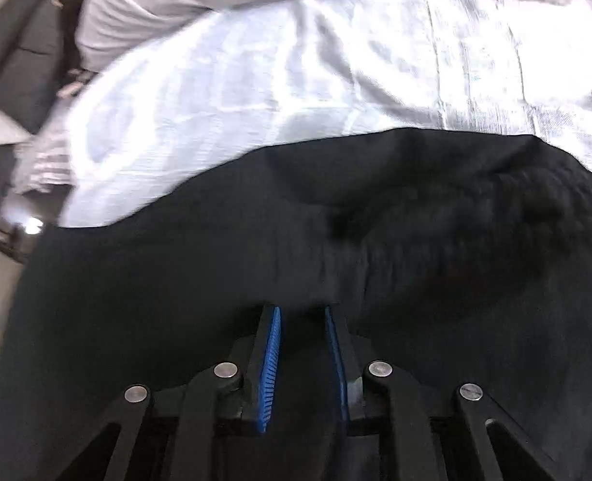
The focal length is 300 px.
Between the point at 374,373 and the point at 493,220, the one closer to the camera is the point at 374,373.
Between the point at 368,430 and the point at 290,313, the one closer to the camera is the point at 368,430.
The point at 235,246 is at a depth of fourteen centimetres.
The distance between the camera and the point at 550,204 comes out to eleven centimetres.
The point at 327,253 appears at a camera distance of fourteen centimetres.
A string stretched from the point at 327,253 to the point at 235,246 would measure four centimetres.
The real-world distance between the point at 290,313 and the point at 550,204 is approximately fifteen centimetres.
